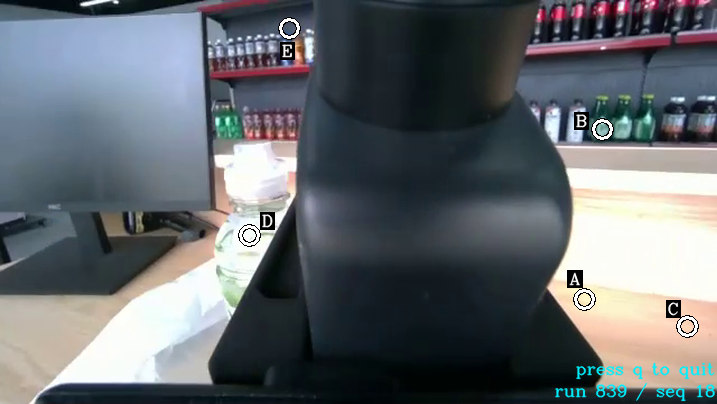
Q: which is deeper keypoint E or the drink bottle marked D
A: Keypoint E
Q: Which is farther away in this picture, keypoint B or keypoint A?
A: Keypoint B
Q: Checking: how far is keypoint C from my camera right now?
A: 395 mm
